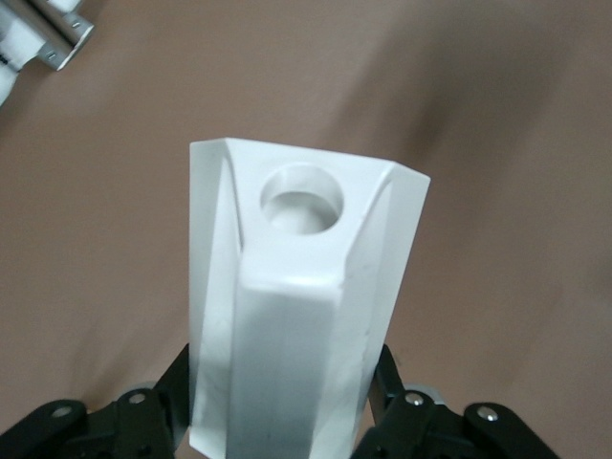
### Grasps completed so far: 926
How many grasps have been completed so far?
So far, 926 grasps have been completed.

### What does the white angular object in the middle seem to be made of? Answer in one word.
Plastic

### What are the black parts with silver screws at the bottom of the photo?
They look like the fingers of the robot's gripper.

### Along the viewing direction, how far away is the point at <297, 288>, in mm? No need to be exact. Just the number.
103

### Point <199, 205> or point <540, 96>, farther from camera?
point <540, 96>

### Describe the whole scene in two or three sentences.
A white angular object with a round recess in its top stands in the middle of the view, between two black gripper fingers. The surface behind it is plain brown with some soft shadows. Part of a white and metallic object shows in the top left corner.

